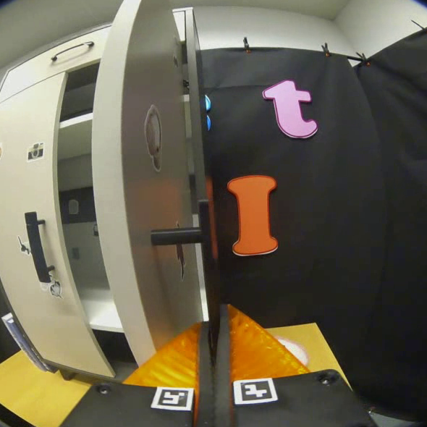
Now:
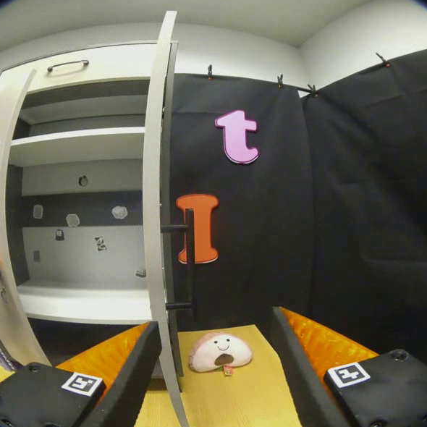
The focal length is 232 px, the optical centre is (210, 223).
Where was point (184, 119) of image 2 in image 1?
[227, 93]
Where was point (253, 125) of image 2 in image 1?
[307, 96]
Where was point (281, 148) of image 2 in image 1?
[341, 119]
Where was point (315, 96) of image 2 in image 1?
[368, 64]
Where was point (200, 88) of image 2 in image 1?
[239, 61]
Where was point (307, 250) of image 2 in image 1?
[378, 239]
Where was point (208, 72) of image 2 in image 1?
[244, 44]
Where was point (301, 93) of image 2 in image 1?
[352, 62]
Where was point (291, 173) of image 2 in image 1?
[356, 148]
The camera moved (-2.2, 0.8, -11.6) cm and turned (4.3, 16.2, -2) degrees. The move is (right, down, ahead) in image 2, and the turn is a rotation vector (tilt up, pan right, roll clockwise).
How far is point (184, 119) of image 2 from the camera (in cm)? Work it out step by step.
In image 1: (227, 93)
Lens distortion: too large to triangulate
Depth ≈ 88.6 cm
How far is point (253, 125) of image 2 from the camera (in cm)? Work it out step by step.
In image 1: (307, 96)
Lens distortion: too large to triangulate
Depth ≈ 95.5 cm
